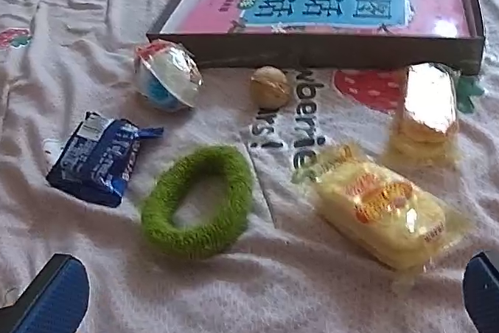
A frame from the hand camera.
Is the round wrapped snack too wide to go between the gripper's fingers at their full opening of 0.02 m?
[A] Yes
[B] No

[A] Yes

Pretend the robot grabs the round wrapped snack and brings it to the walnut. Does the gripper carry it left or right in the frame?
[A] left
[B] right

[B] right

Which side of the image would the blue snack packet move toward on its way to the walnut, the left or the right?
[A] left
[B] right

[B] right

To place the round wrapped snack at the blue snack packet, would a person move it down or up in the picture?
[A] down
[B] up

[A] down

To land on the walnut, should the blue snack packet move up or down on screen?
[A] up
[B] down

[A] up

